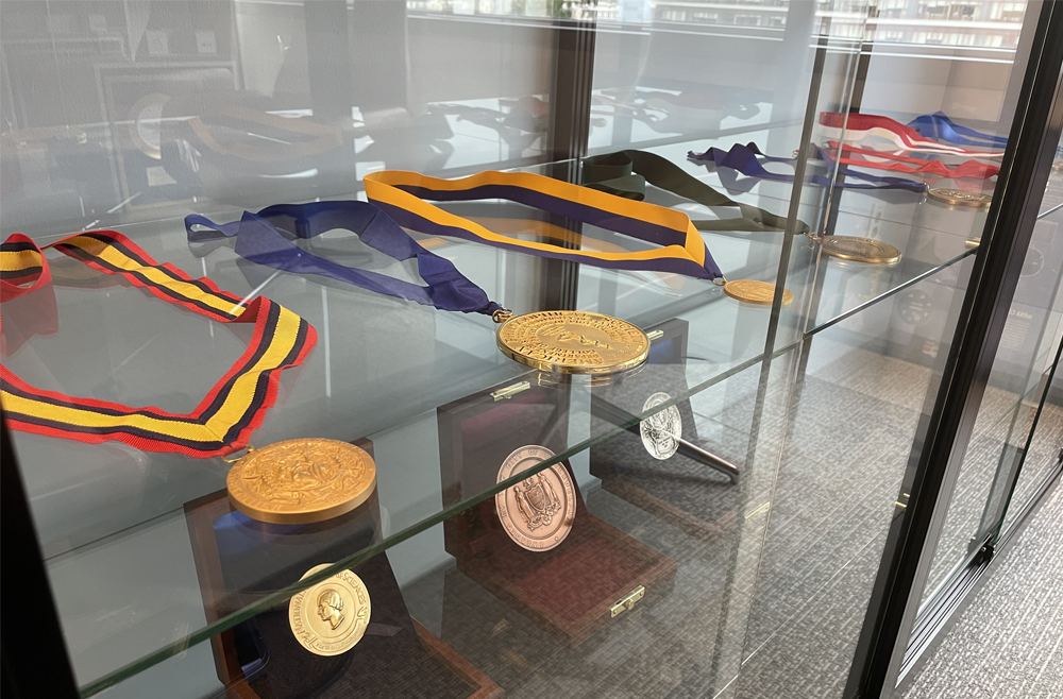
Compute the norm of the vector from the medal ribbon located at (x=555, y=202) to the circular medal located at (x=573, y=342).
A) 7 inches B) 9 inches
B
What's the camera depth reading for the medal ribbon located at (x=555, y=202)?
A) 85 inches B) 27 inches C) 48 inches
B
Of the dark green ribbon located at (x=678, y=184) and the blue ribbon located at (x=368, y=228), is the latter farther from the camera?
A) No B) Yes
A
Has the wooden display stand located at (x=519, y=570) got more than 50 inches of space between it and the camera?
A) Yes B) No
B
